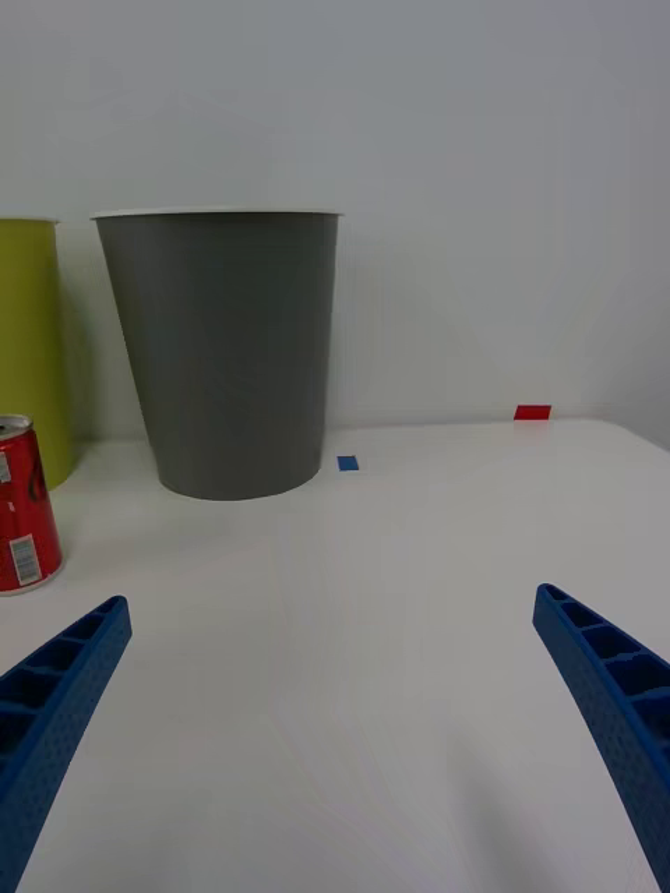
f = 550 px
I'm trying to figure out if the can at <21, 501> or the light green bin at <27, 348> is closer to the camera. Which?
The can.
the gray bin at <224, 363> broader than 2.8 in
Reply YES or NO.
YES.
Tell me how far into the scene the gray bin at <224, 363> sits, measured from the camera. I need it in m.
About 0.416 m.
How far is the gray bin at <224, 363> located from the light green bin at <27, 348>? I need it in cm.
About 16.8 cm.
